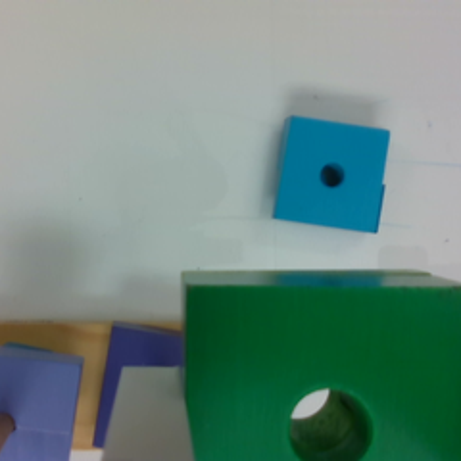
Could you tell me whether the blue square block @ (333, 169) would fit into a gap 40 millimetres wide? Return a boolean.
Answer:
false
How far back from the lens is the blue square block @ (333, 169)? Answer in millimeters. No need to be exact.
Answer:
about 405 millimetres
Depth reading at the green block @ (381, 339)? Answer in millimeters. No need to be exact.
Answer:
about 107 millimetres
